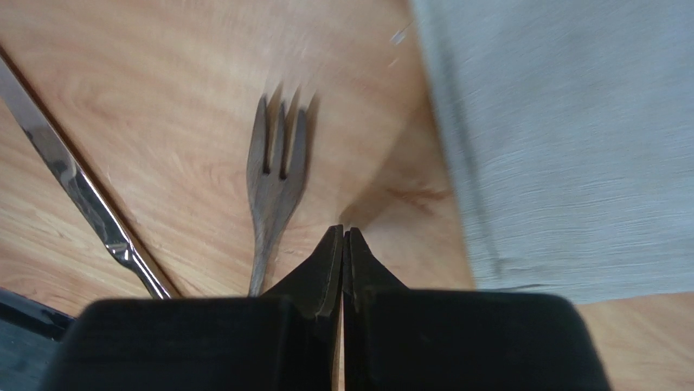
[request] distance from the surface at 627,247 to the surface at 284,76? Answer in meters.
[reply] Close to 0.15 meters.
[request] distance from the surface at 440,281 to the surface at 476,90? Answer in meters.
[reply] Close to 0.09 meters.
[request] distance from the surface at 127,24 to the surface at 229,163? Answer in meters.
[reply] Close to 0.06 meters.
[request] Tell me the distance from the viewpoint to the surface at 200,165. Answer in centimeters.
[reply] About 15 centimeters.
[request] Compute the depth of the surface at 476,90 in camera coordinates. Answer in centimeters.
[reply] Maybe 11 centimeters.
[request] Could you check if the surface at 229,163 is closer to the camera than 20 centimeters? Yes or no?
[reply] Yes
